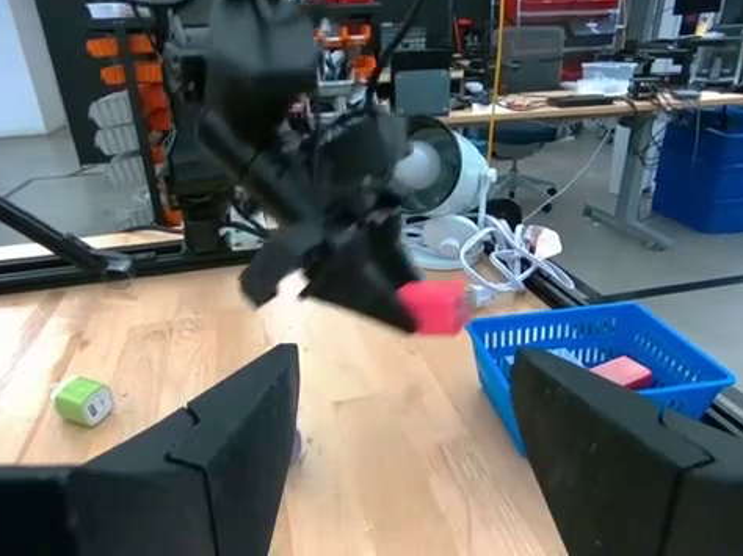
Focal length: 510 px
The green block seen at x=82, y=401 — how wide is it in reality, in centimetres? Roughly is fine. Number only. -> 5
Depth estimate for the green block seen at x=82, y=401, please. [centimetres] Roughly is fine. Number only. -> 39
